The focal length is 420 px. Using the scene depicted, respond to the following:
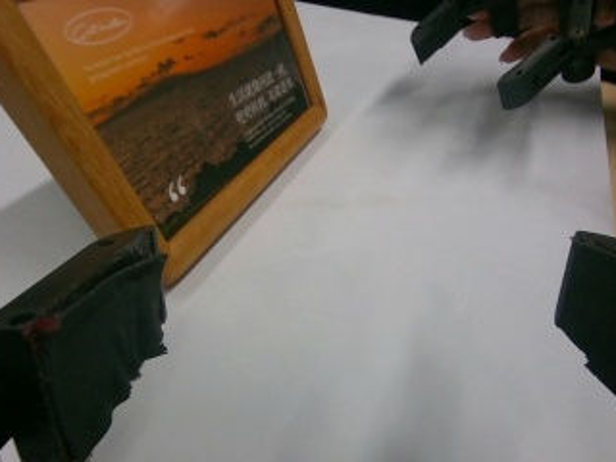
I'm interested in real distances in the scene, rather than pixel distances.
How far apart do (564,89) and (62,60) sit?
0.384 metres

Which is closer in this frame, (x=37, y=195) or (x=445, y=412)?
(x=445, y=412)

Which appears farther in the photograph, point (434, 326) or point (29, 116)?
point (434, 326)

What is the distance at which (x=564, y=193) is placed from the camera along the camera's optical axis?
24.4cm

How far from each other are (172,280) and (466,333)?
4.85 inches

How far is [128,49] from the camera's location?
15.9 cm

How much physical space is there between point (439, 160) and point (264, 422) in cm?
19.3

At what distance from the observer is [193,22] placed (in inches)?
7.34

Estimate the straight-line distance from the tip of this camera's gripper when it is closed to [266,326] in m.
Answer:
0.070

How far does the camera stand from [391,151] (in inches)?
10.65

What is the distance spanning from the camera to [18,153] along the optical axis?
0.836 feet

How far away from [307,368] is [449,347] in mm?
57

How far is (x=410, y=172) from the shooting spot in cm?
25.4

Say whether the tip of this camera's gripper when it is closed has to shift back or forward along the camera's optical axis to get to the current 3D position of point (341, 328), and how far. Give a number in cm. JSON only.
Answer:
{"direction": "forward", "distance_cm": 5.6}

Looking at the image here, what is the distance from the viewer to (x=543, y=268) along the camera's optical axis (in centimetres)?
19.7

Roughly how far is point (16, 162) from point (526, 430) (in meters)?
0.288

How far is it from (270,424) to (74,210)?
0.152 m

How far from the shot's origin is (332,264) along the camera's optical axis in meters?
0.194

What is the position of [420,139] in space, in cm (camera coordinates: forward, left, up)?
(28.3, -7.7, 6.2)

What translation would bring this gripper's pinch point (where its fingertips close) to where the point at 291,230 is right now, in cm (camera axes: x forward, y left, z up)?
(9.8, 2.1, 0.8)

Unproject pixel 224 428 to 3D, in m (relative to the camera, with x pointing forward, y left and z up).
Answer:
(0.138, 0.027, -0.065)

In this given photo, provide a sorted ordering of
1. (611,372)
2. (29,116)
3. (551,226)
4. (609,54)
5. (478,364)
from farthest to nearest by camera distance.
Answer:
1. (609,54)
2. (551,226)
3. (478,364)
4. (29,116)
5. (611,372)

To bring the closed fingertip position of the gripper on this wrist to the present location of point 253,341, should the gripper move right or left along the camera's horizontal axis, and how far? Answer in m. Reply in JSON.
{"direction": "left", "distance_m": 0.035}

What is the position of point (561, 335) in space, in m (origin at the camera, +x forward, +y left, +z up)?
(0.169, -0.105, -0.044)

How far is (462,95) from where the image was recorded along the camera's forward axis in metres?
0.341

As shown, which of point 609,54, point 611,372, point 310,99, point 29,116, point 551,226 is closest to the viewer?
point 611,372

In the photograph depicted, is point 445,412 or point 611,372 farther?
point 445,412
